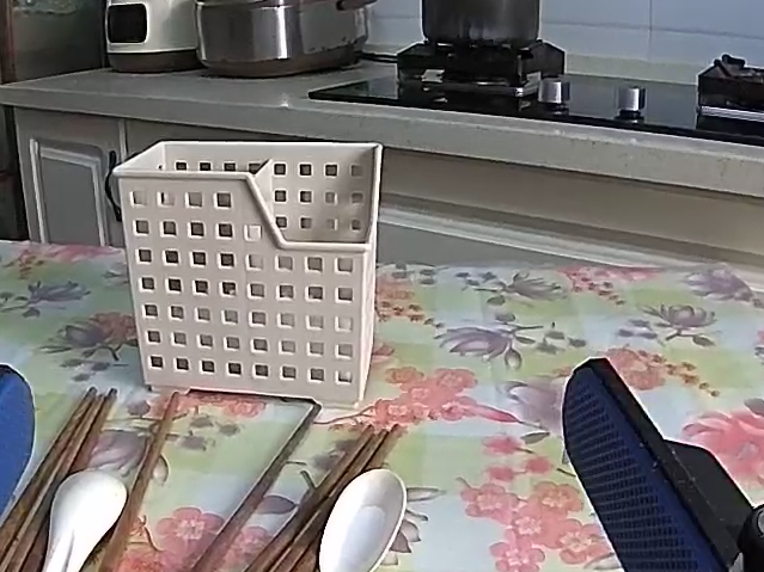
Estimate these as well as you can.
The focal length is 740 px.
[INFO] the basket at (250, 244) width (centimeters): 14.4
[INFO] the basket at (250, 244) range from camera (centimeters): 41.6
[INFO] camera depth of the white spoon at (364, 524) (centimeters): 31.4
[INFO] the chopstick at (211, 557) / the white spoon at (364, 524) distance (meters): 0.072
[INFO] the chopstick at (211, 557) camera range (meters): 0.305
